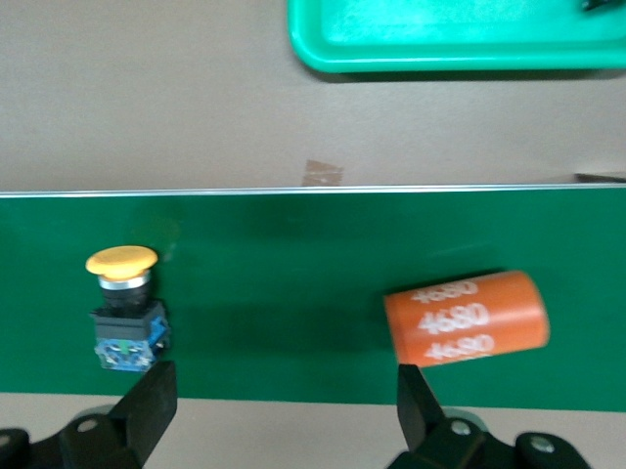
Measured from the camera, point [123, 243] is 0.25 metres away.
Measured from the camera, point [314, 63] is 0.25 metres away.
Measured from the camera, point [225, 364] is 0.26 metres away.
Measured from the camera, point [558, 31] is 0.26 metres away.
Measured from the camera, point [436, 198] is 0.22 metres away.
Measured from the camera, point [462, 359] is 0.22 metres away.
